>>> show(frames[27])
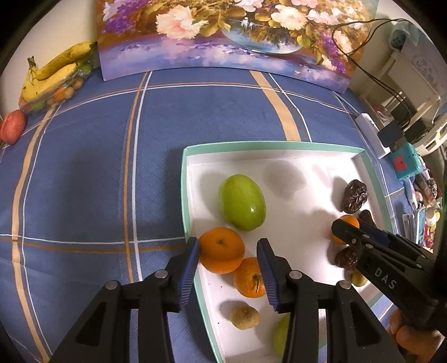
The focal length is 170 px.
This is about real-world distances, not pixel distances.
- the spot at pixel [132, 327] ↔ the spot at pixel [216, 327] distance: 3.3 inches.
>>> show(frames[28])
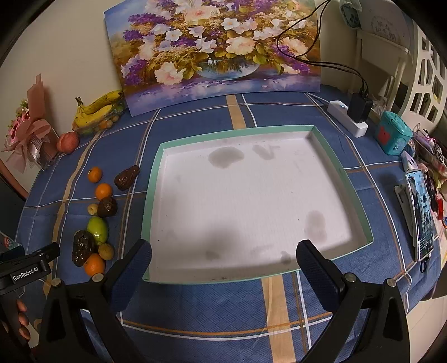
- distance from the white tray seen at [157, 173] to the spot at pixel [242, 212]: 5.9 inches.
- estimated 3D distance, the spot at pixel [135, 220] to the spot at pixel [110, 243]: 2.3 inches.
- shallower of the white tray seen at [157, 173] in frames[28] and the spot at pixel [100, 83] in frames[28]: The white tray seen at [157, 173] in frames[28].
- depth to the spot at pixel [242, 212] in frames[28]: 9.0 inches.
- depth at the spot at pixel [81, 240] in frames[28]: 6.7 inches.
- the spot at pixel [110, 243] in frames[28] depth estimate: 8.8 inches.
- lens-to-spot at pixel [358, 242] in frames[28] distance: 6.9 inches.
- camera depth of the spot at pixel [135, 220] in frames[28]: 9.5 inches.
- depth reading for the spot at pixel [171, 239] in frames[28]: 8.6 inches.
